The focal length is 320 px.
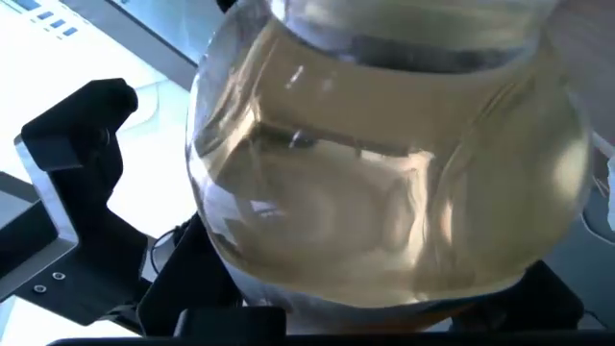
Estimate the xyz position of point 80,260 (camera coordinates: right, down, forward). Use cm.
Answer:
(-15.6, 6.3, 21.5)

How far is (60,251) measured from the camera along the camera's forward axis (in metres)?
0.21

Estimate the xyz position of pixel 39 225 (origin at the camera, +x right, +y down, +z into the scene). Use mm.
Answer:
(-185, 39, 215)

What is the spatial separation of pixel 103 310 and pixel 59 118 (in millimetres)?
161

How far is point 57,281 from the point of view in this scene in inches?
8.71

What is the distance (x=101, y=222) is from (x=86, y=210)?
0.062ft

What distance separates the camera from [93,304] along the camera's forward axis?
237 millimetres

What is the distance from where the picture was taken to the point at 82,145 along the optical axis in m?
0.17

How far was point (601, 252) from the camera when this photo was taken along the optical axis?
96.8 cm

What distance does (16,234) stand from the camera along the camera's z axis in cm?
21.6

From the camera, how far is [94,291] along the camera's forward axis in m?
0.23

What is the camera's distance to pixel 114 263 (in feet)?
0.75

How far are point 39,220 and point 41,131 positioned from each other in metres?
0.10

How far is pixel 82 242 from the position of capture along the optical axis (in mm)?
205

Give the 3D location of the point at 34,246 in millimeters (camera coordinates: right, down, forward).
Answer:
(-189, 53, 215)
